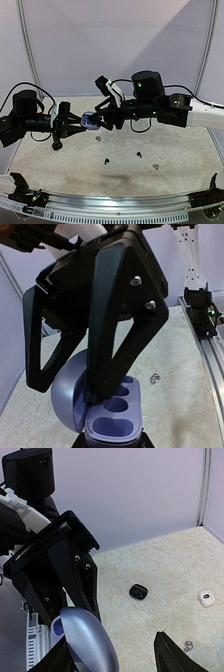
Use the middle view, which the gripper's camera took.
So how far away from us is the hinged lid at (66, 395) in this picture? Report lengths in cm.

around 7.5 centimeters

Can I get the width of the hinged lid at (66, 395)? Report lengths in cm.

around 1.6 centimeters

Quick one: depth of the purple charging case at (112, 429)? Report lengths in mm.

around 80 millimeters

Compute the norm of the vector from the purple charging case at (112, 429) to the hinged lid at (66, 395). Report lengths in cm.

around 2.8 centimeters

